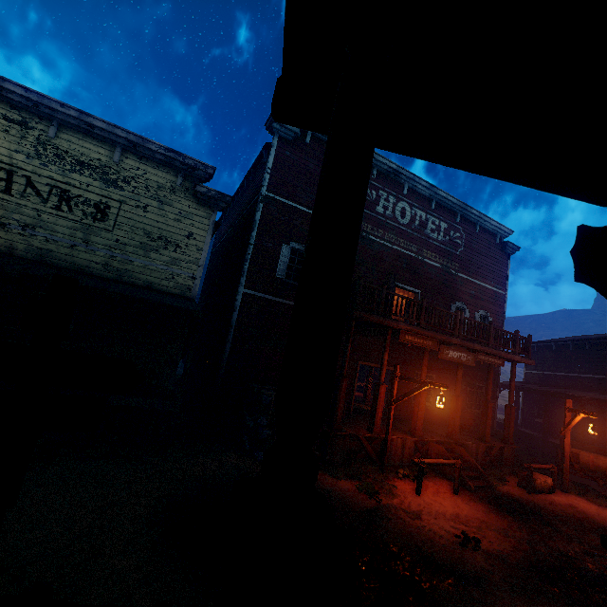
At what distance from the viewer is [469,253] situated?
56.8 feet

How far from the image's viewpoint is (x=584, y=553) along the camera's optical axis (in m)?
6.86

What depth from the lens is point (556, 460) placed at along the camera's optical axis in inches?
544

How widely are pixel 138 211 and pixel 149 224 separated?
0.48 metres

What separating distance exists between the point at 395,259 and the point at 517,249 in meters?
9.77

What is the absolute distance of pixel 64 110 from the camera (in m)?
8.91

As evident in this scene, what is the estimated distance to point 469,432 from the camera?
14430 millimetres

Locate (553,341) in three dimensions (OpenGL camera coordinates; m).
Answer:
(16.96, -2.61, -20.59)

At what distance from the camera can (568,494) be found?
1111 cm

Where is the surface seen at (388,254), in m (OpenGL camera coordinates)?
(4.09, 2.35, -14.62)

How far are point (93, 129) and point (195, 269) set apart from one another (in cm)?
512

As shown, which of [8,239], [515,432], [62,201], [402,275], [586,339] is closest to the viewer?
[8,239]

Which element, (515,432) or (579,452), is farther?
(515,432)

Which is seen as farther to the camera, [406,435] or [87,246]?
[406,435]

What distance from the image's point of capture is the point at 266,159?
41.5 feet

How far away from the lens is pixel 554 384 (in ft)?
66.1

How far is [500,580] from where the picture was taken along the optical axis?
5277 mm

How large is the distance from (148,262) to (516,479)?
51.3 feet

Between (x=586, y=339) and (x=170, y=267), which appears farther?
(x=586, y=339)

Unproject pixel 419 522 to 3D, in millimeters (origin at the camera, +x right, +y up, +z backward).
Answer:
(2617, -4924, -6836)

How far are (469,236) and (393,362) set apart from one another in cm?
902

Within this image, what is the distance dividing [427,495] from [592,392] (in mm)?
14433

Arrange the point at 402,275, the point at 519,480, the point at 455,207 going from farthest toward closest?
1. the point at 455,207
2. the point at 402,275
3. the point at 519,480
